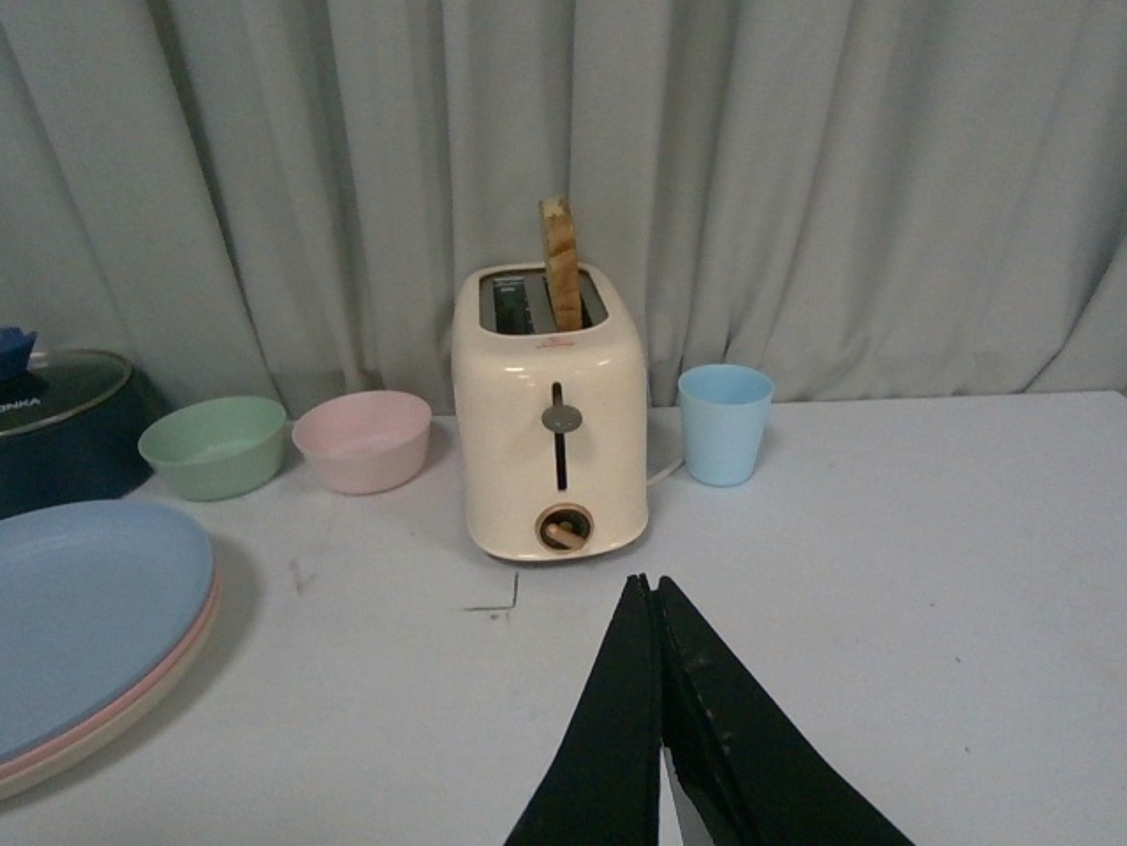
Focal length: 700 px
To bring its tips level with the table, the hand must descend 271 millimeters.
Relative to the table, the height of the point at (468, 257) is 168 millimeters.
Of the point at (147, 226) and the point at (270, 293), the point at (147, 226) is higher.
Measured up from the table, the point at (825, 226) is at 183 millimeters.
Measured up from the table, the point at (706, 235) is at 179 millimeters.
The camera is 342 millimeters above the table.
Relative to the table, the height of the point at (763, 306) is 113 millimeters.
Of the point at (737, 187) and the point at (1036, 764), the point at (737, 187) is higher.
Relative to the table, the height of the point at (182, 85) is 304 millimeters.
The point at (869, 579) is 0 millimeters above the table.
